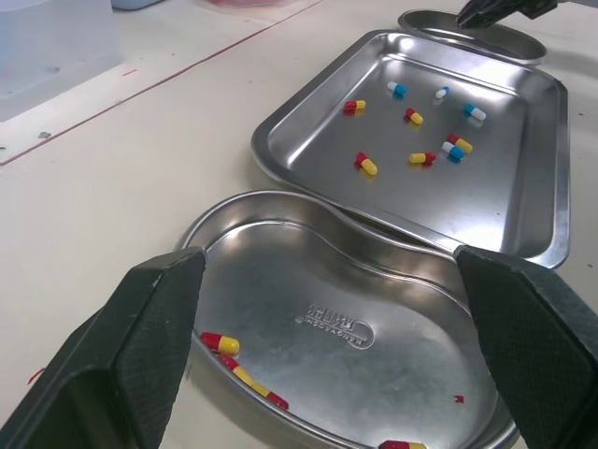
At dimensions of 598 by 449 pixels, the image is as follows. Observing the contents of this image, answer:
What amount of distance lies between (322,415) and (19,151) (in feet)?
0.848

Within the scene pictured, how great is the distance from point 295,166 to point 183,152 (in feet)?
0.266

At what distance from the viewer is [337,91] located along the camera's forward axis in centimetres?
33.4

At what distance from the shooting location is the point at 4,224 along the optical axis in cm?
20.6

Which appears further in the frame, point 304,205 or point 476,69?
point 476,69

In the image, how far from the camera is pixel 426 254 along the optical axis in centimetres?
19.8

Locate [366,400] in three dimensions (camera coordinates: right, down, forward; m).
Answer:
(0.030, 0.078, 0.163)

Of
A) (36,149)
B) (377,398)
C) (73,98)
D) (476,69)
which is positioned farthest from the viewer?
(476,69)

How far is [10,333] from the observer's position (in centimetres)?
16.6

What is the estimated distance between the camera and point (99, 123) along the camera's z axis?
0.913 feet

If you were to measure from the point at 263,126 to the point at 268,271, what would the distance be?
0.107 m

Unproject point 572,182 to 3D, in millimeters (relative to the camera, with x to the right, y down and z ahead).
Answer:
(217, -34, 290)

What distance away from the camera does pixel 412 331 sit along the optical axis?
188 mm

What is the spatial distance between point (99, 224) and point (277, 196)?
105 millimetres

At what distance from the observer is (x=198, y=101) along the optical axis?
311 millimetres

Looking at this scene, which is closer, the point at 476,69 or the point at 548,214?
the point at 548,214

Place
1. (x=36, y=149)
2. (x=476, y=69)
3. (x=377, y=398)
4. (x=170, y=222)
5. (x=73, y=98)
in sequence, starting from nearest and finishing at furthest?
(x=377, y=398)
(x=170, y=222)
(x=36, y=149)
(x=73, y=98)
(x=476, y=69)

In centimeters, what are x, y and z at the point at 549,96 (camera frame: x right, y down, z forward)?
(24.2, -12.4, 35.2)

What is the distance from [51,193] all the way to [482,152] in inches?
12.54

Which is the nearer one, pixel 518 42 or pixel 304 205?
pixel 304 205

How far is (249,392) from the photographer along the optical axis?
0.139m

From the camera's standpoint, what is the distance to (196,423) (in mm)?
148

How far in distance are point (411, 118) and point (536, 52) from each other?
9.24 inches
